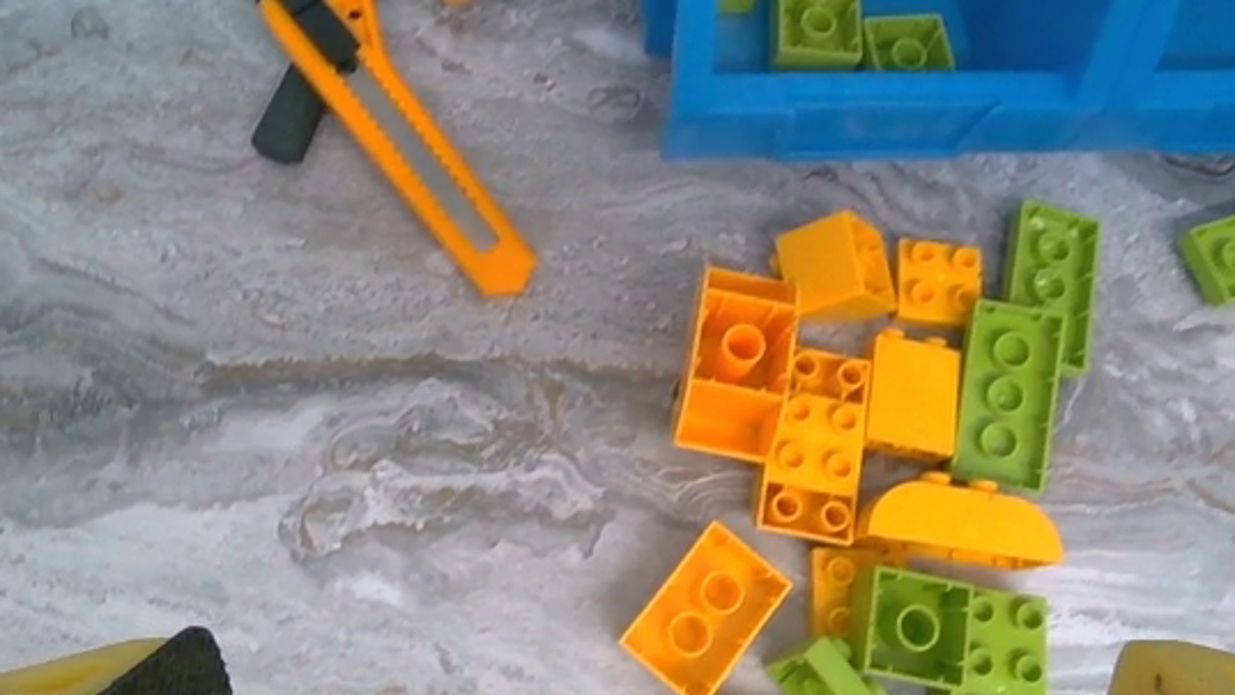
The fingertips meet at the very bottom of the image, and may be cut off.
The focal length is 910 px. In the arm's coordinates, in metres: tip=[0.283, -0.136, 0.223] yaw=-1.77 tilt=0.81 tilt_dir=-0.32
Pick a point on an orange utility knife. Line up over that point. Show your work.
Orange utility knife: pixel (394, 143)
Where the gripper would land: (582, 690)
Gap right in the picture ≈ -0.072 m
Gap up in the picture ≈ 0.183 m
Picture right, in the arm's axes = (cos(yaw), sin(yaw)) = (cos(-1.77), sin(-1.77)) = (-0.198, -0.980)
Picture up, in the arm's axes = (-sin(yaw), cos(yaw)) = (0.980, -0.198)
Move = gap right × picture right + gap up × picture up = -0.072 × (-0.198, -0.980) + 0.183 × (0.980, -0.198) = (0.194, 0.034) m
Goal = tip + move = (0.283, -0.136) + (0.194, 0.034) = (0.477, -0.102) m
Distance to move = √(0.194² + 0.034²) = 0.197 m
Lined up to begin with (within 0.02 m)? 0.197 ≥ 0.02, so no
